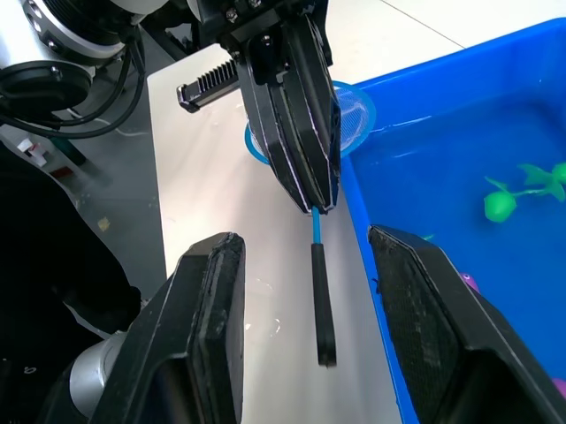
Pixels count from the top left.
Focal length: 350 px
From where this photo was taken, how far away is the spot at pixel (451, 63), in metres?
0.271 m.
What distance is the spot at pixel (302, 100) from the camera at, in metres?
0.128 m.
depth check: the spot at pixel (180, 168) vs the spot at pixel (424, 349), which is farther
The spot at pixel (180, 168).
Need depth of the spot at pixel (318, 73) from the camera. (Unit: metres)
0.130 m.
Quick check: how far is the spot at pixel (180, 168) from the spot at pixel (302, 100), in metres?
0.328 m.
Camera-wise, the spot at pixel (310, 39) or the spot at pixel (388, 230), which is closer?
The spot at pixel (388, 230).
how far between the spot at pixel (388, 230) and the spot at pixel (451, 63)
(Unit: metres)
0.239 m.
